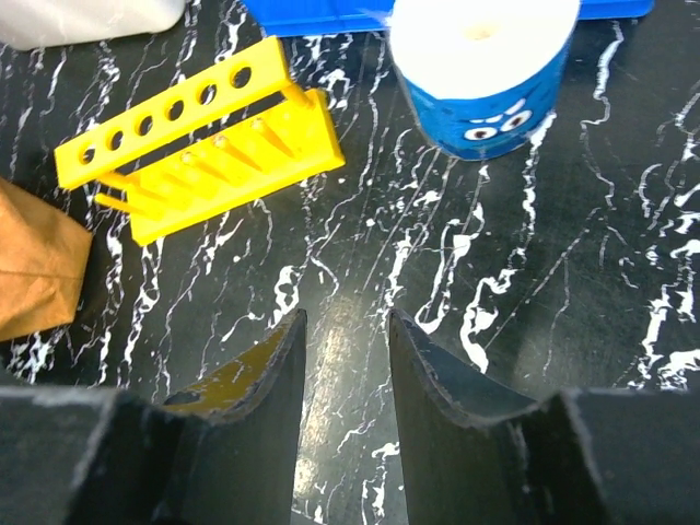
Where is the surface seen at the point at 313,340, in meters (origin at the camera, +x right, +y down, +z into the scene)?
(-0.036, 0.065, 0.378)

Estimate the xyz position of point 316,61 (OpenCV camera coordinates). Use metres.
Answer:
(-0.036, -0.198, 0.412)

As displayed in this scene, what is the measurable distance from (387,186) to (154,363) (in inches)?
11.42

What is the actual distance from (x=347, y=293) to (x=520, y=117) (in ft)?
0.629

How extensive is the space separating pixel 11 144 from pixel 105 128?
28.8 cm

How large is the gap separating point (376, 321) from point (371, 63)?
23.5 centimetres

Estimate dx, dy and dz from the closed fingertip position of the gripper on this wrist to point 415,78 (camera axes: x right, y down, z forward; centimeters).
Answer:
(3.9, -13.6, 11.5)

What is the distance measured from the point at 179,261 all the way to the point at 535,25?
0.365m

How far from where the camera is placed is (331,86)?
40.3cm

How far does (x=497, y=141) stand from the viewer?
1.033 feet

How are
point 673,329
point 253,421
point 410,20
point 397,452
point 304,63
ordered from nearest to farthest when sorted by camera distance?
point 253,421, point 410,20, point 673,329, point 397,452, point 304,63

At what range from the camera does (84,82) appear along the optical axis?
1.679 feet

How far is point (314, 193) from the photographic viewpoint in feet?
1.297

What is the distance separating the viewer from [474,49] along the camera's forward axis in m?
0.255

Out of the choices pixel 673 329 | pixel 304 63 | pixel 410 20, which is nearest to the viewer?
pixel 410 20

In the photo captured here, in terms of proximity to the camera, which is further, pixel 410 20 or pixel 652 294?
pixel 652 294

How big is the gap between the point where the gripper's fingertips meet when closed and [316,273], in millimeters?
238

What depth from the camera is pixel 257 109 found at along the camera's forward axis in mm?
427

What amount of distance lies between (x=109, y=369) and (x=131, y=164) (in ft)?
0.730

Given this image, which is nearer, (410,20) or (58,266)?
(410,20)

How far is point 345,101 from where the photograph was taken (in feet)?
1.302

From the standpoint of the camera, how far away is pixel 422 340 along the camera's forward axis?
0.365ft

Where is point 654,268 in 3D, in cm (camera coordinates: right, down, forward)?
(21.4, 0.1, 30.2)

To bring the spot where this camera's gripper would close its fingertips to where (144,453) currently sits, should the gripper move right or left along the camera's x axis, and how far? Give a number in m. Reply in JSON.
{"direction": "left", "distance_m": 0.018}

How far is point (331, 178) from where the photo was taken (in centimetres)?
39.1

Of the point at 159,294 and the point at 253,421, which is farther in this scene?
the point at 159,294

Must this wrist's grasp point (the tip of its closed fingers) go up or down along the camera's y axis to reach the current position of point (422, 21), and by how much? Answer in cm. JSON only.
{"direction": "up", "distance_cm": 17.5}
